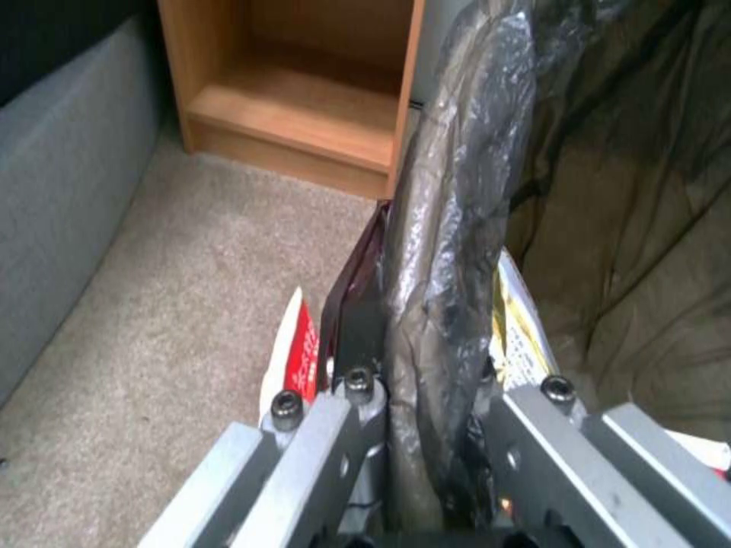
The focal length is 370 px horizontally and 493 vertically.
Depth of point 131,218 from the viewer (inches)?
approximately 23.1 inches
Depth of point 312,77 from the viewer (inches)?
approximately 30.7 inches
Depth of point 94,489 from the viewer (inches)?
approximately 15.0 inches
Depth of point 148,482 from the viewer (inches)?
approximately 15.4 inches
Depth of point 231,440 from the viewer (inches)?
approximately 3.3 inches
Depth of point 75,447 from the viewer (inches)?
approximately 15.7 inches
